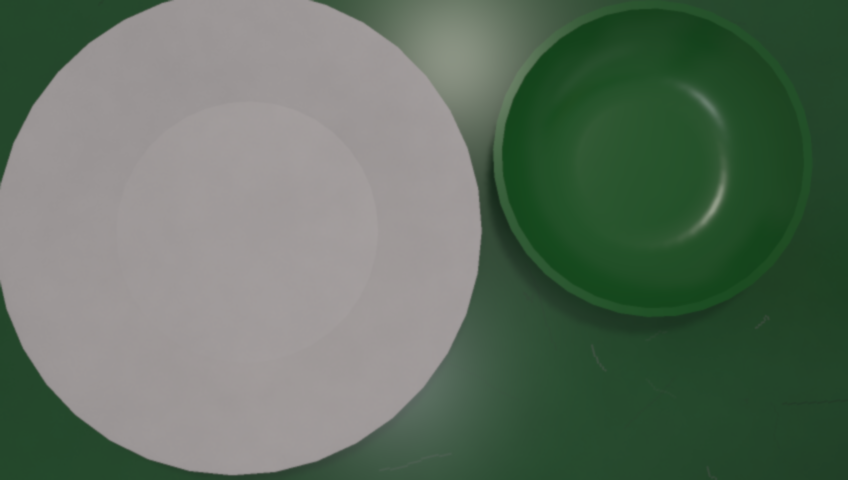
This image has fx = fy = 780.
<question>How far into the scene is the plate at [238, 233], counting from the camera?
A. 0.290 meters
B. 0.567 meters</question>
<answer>A</answer>
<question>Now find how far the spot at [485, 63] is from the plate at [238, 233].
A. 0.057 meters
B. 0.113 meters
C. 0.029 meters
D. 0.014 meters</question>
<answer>B</answer>
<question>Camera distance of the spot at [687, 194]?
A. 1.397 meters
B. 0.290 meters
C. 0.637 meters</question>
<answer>B</answer>
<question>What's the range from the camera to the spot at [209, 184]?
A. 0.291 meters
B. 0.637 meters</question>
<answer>A</answer>
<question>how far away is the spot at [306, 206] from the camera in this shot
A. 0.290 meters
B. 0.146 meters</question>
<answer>A</answer>
